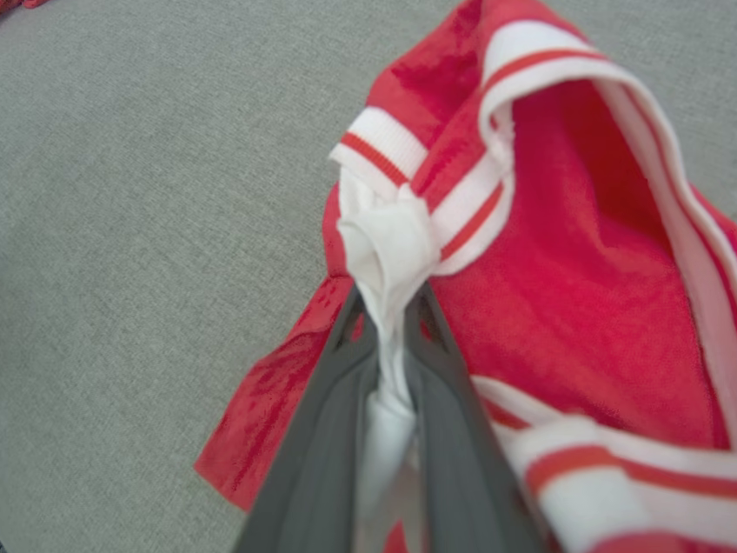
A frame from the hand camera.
If I'm looking through this camera, how far away is the surface at (x=88, y=418)? [cm] Number only.
19.0

Guess how far the surface at (x=117, y=48) is from the lens. [cm] Number only.
26.7

Give me the range from the camera to the surface at (x=286, y=123). [cm] Number only.
20.7

Give me the depth of the surface at (x=341, y=401). [cm] Number only.
7.2

What's the camera depth reading for the surface at (x=361, y=363)? [cm] Number only.
7.8

What is the direct line distance between the surface at (x=235, y=142) and the surface at (x=341, y=401)? [cm] Number only.
17.6

The surface at (x=235, y=142) closer than 10cm to the lens? Write 1 for yes and 0 for no.
0

